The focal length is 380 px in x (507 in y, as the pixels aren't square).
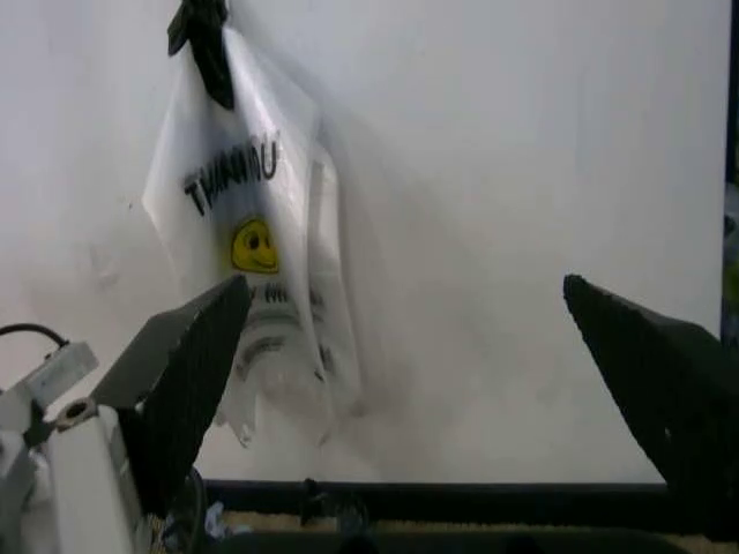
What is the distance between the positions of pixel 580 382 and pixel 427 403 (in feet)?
0.636

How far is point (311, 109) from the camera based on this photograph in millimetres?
415

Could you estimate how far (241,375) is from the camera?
0.537m

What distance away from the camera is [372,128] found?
1.472ft

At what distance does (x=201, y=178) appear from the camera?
0.445 meters

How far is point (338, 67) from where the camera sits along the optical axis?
440 millimetres

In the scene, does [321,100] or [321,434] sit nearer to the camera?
[321,100]

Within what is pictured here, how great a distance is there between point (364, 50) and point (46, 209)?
0.605 m

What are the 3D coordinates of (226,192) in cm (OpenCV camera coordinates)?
(-18.7, -8.9, 50.7)

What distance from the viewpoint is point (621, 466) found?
1.559 feet

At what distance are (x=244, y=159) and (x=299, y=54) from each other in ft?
0.399

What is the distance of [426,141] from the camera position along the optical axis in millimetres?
435

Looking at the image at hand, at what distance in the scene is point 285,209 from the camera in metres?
0.395

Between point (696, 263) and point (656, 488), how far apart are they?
21.8cm

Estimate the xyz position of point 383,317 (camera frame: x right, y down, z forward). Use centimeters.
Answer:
(2.6, 3.8, 50.9)

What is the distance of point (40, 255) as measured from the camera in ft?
2.246

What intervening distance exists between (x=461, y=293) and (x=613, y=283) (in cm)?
16.9

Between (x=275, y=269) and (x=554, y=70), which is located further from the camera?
(x=275, y=269)

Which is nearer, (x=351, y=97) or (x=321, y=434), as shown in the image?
(x=351, y=97)

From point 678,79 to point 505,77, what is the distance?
159mm

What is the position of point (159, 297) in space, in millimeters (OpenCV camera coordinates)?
(-342, 21, 623)
